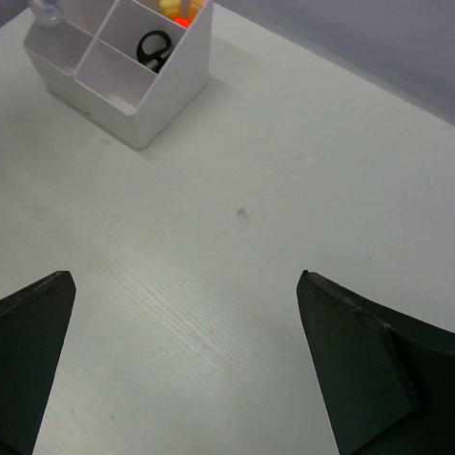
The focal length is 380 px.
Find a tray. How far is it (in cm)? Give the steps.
Pixel: (163, 107)
Edge pixels: (39, 74), (208, 74)
Span in pixels = 208 - 39 = 169 px
Physical span ≈ 21.5 cm
Depth = focal length × physical span / span in pixels = 380 × 21.5 / 169 = 48.3 cm
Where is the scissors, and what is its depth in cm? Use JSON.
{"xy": [155, 48], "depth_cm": 42.8}
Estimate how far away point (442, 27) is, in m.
0.42
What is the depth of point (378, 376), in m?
0.09
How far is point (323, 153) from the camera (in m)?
0.45
